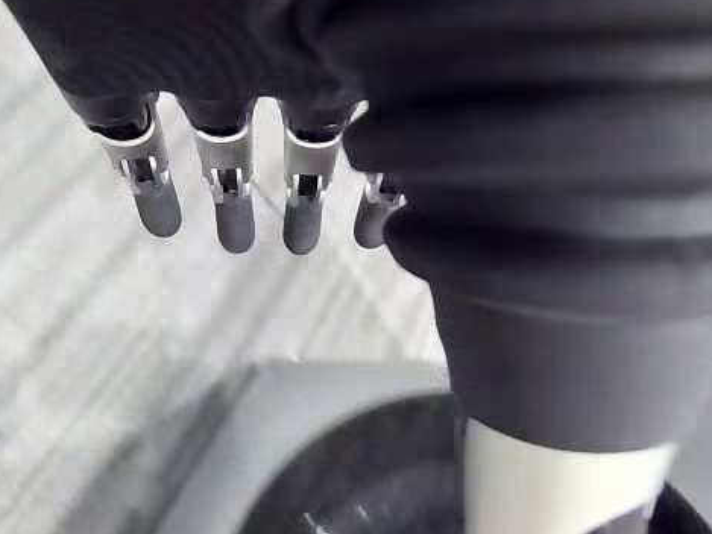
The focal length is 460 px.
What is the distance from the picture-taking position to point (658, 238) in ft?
0.173

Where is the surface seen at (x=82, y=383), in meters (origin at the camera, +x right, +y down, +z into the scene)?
(-0.359, 0.152, 0.566)

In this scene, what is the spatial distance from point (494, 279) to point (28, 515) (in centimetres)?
67.6

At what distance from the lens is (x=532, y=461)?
70 mm

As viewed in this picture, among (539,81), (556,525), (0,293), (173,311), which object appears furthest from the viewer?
(173,311)

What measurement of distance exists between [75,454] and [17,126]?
0.417 metres

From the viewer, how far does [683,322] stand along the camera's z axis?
0.055 metres

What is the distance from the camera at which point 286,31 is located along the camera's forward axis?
0.209 ft

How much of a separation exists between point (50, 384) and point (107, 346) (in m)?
0.081

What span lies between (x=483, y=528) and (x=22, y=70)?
708 mm

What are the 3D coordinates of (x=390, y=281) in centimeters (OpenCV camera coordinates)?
(7.8, 3.5, 107.9)

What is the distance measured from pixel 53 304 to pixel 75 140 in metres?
0.218

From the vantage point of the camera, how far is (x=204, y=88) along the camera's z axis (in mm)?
85

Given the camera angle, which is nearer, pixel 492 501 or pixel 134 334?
pixel 492 501

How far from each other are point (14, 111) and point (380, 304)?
28.91 inches

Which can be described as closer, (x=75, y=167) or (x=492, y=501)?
(x=492, y=501)

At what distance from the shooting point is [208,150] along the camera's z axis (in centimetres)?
14.5

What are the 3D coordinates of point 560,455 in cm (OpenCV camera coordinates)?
(3.0, 2.8, 6.8)

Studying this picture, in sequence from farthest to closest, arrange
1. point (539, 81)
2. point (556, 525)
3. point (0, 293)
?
point (0, 293) → point (556, 525) → point (539, 81)

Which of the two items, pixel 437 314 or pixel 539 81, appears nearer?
pixel 539 81

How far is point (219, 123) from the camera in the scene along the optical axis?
11.8 cm

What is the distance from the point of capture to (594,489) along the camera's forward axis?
2.69 inches

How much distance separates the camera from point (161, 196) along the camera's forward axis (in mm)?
168
